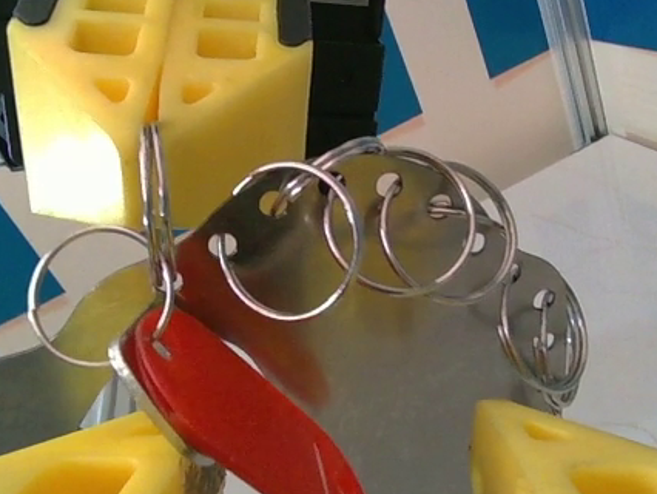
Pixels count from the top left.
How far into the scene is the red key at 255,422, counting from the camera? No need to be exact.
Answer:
8 cm
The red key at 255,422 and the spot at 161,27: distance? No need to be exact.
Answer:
7 cm
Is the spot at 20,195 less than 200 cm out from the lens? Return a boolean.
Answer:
True
